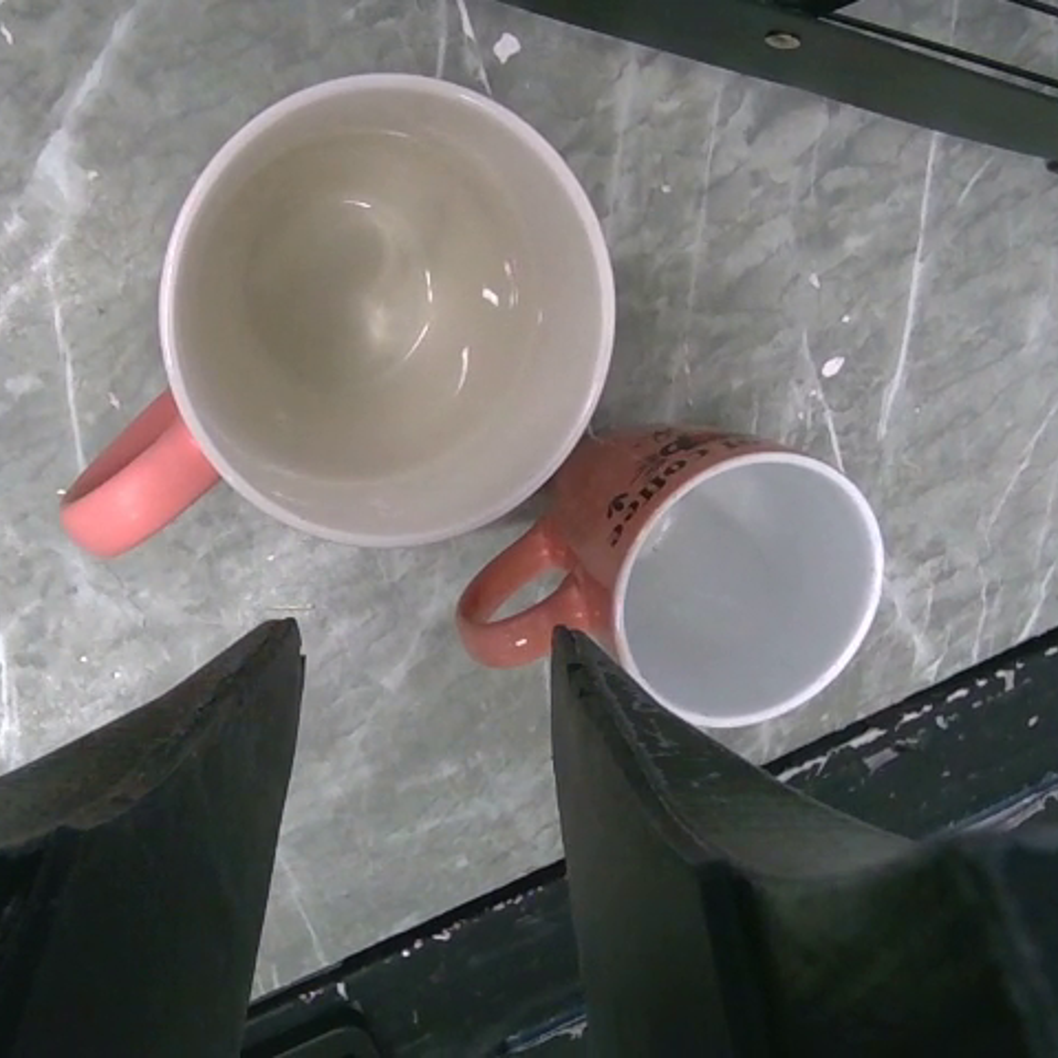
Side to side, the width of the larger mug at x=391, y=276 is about 79 mm.
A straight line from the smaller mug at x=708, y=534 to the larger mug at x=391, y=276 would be 120 mm long.
